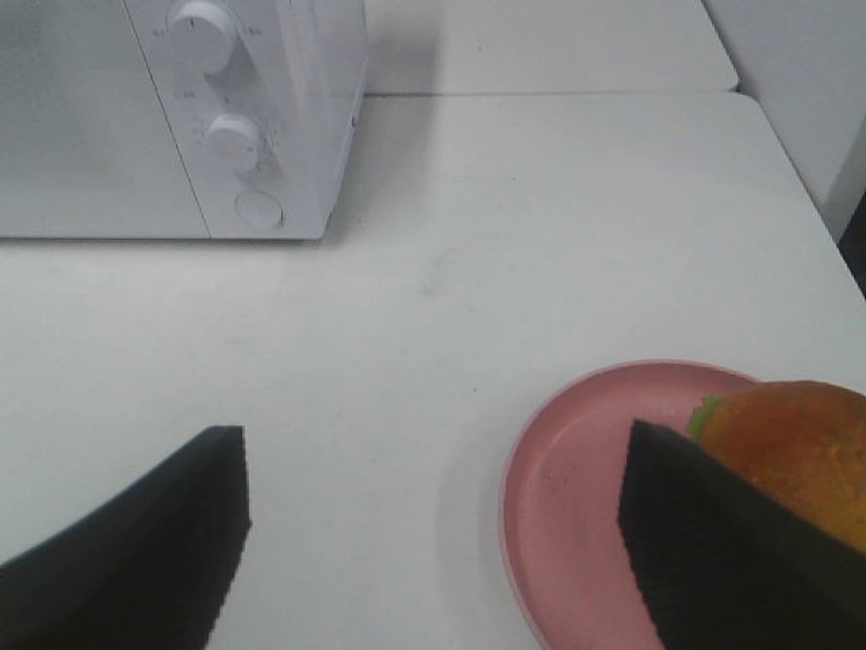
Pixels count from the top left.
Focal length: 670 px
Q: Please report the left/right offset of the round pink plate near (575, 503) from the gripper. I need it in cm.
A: 8.7cm to the right.
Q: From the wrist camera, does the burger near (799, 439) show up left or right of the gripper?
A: Hmm, right.
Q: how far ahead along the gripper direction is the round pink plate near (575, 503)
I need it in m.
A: Close to 0.221m.
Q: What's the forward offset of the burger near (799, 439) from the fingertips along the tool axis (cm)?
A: 16.2cm.
